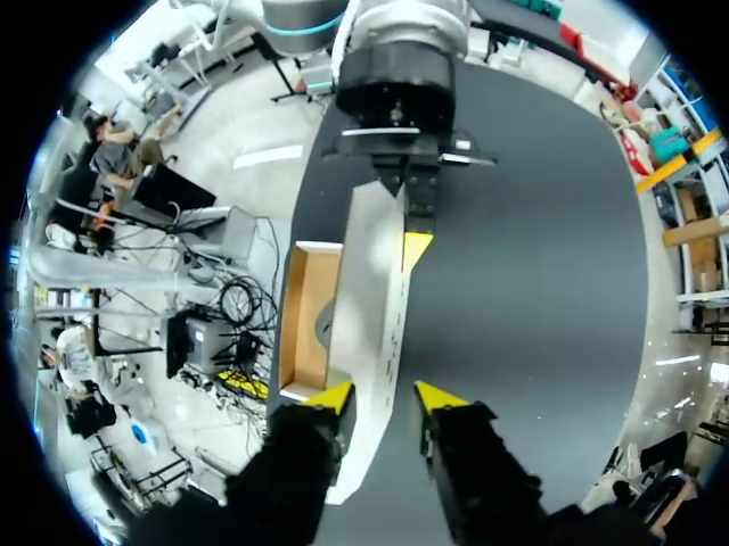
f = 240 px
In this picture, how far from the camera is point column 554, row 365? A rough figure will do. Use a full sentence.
Seen from the camera, point column 554, row 365 lies at a depth of 28 cm.

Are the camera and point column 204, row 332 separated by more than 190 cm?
No

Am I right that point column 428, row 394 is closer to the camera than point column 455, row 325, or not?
Yes

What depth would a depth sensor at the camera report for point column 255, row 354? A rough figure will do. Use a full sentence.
Measured from the camera, point column 255, row 354 is 100 cm away.

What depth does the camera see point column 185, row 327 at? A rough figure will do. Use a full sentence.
The distance between the lens and point column 185, row 327 is 82 cm.

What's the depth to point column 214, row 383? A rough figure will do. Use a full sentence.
The camera sees point column 214, row 383 at a depth of 110 cm.

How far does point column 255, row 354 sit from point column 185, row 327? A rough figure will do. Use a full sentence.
The actual distance between point column 185, row 327 and point column 255, row 354 is close to 38 cm.

